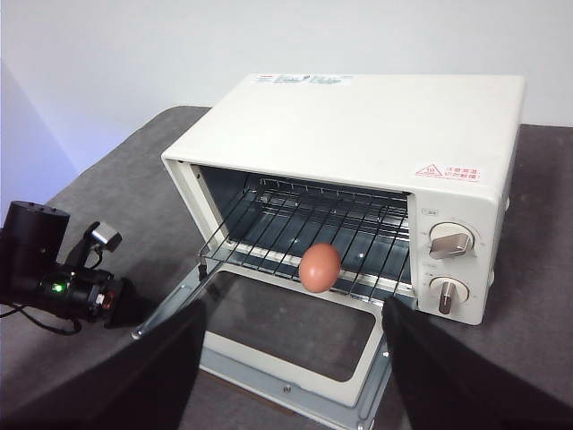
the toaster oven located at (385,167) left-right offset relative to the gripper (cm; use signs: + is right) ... 8
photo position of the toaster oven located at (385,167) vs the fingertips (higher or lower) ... higher
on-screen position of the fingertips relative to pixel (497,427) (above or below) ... above
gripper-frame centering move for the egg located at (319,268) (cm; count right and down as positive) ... 3, 14
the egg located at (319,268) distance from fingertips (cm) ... 32
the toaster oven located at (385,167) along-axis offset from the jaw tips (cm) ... 25
